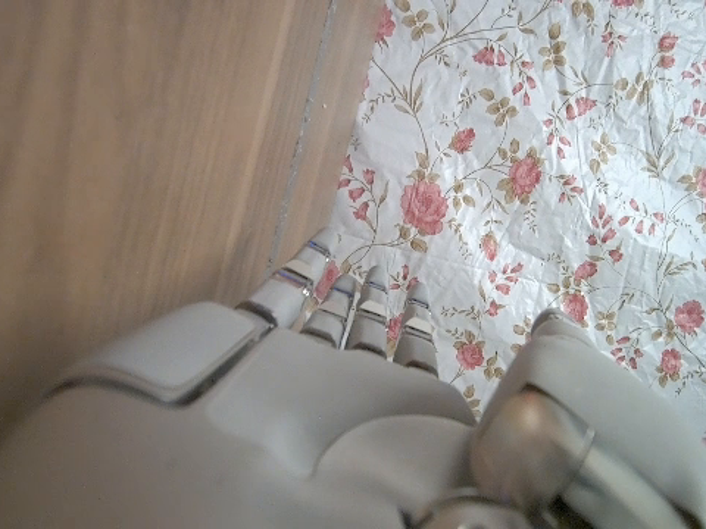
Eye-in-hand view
Measured from the camera, point (533, 121) is 51.4 cm away.
The Euclidean distance from point (390, 206) to point (416, 83) measures 18.4 cm.
Of the pair point (194, 141) and point (606, 34), the one farther out is point (606, 34).
Seen from the camera, point (649, 224) lies at a depth of 51.6 cm.
The actual distance between point (606, 34) and point (533, 121) is close to 17.9 cm.
Measured from the camera, point (390, 206) is 52.8 cm away.
Point (416, 83) has a depth from the camera of 51.8 cm.
The estimated depth of point (38, 43) from the camera is 7.6 cm.
